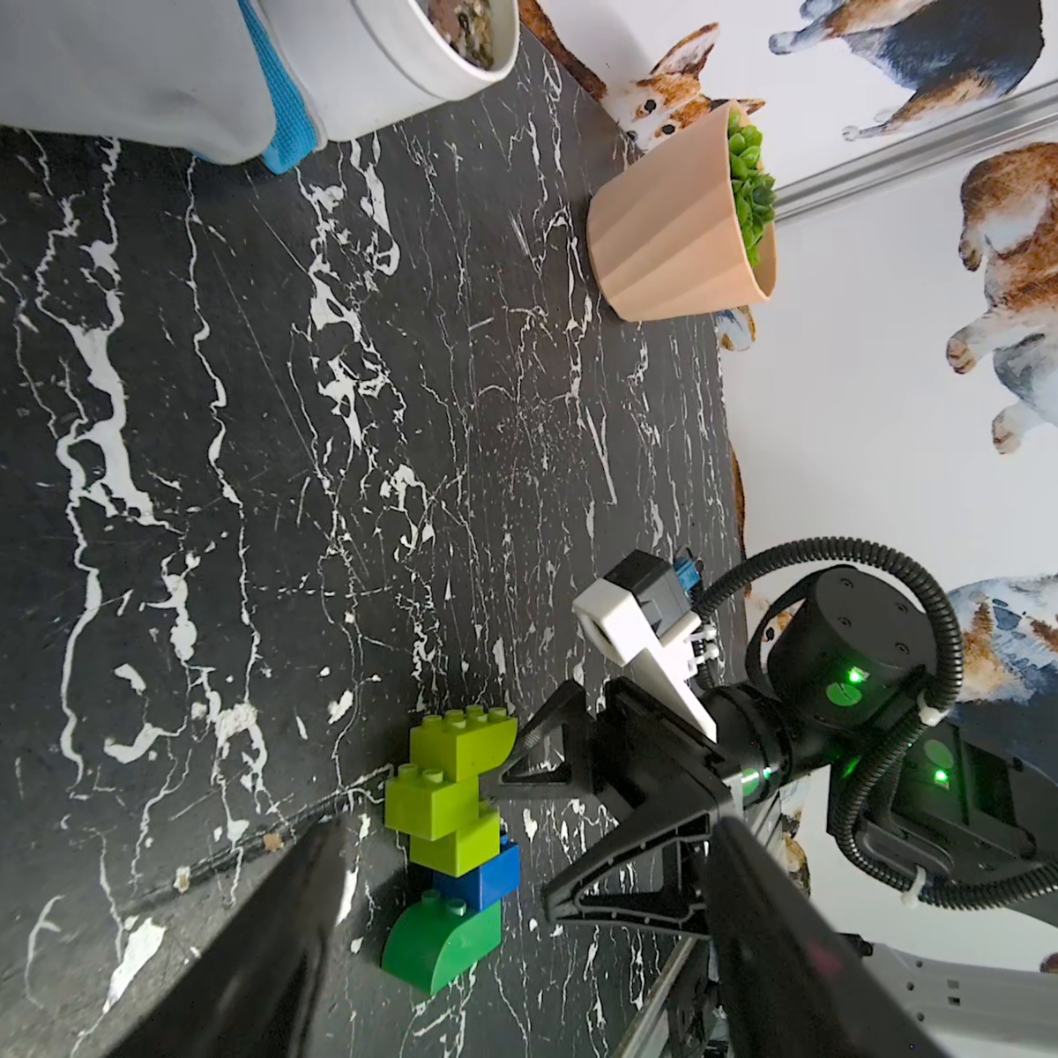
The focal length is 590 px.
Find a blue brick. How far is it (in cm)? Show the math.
Pixel: (488, 883)
Edge pixels: (445, 897), (520, 859)
Size in pixels = sqrt((520 - 445)^2 + (897 - 859)^2) = 84 px
True size ≈ 3.9 cm
Distance from the camera = focal length * true size / size in pixels = 590 * 3.9 / 84 = 27.4 cm
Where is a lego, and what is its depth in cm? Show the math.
Pixel: (446, 935)
Edge pixels: (392, 932), (487, 954)
Size in pixels = sqrt((487 - 392)^2 + (954 - 932)^2) = 98 px
True size ≈ 4.7 cm
Distance from the camera = focal length * true size / size in pixels = 590 * 4.7 / 98 = 28.3 cm
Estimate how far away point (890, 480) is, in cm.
74.5
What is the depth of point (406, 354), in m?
0.31
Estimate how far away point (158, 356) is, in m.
0.21
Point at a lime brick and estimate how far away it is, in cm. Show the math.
Pixel: (428, 806)
Edge pixels: (385, 795), (478, 813)
Size in pixels = sqrt((478 - 385)^2 + (813 - 795)^2) = 95 px
True size ≈ 4.3 cm
Distance from the camera = focal length * true size / size in pixels = 590 * 4.3 / 95 = 26.7 cm
